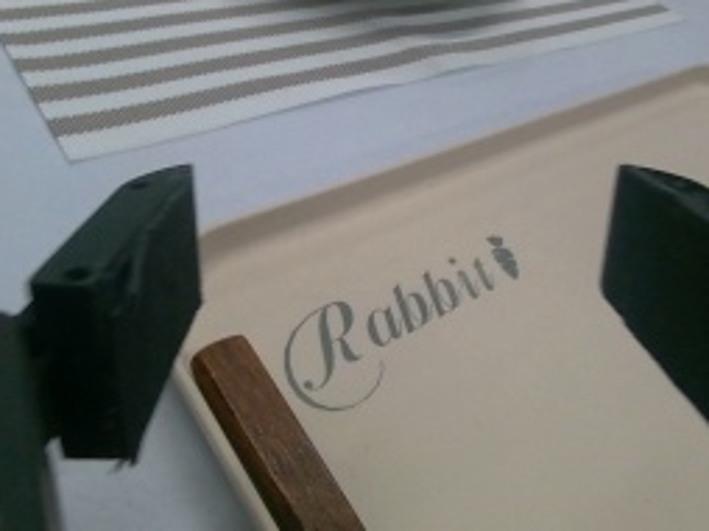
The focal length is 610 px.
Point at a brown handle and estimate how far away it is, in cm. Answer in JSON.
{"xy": [272, 434], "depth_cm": 14.3}
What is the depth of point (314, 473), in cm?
13.8
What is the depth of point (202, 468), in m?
0.148
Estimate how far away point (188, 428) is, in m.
0.154
